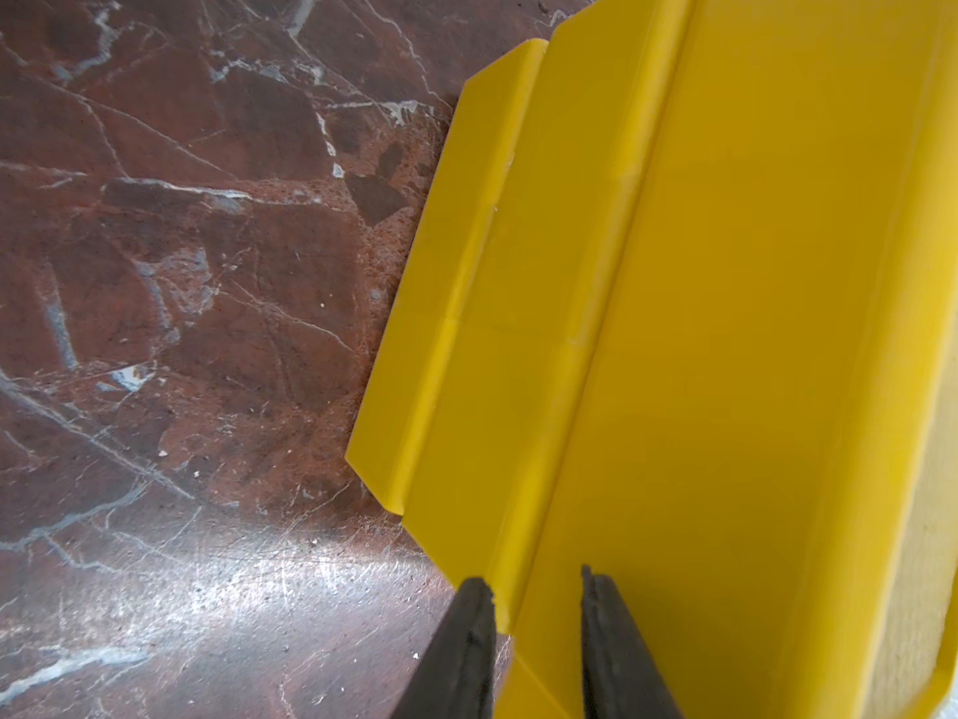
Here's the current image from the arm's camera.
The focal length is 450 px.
Q: Along the approach axis only, how far from the fingertips to the yellow case at pixel column 696, row 375?
A: 0.021 m
Q: left/right + up/down from the gripper axis to the yellow case at pixel column 696, row 375
A. left: 0.034 m / up: 0.039 m
B. right: 0.034 m / up: 0.039 m
C. left: 0.034 m / down: 0.039 m
D. right: 0.034 m / down: 0.039 m
A: B
